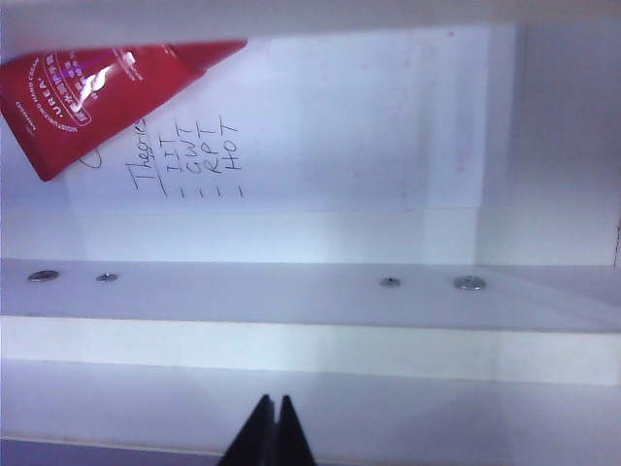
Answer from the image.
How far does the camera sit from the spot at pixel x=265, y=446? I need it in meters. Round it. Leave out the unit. 0.08
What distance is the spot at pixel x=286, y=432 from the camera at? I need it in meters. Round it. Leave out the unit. 0.08
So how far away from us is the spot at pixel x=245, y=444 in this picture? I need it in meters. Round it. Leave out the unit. 0.08
